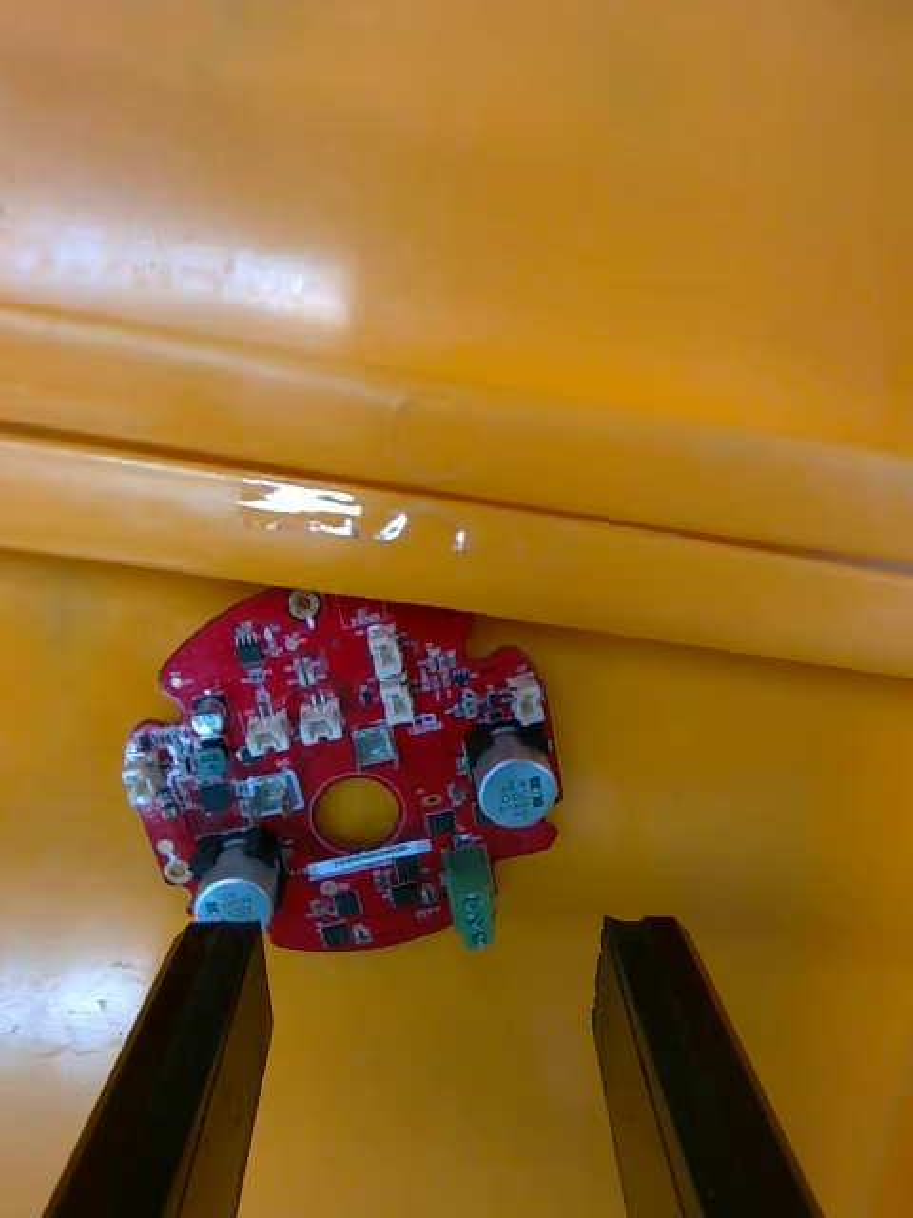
Measure the width of the grey capacitor at pixel (508,781) from the image. Tell me briefly.

Around 17 mm across.

From end to end, how long is the green connector? Tell me briefly.

21 mm.

Checking: how far is the glossy yellow bin from my camera right now? Tell me briefly.

I'd estimate 163 mm.

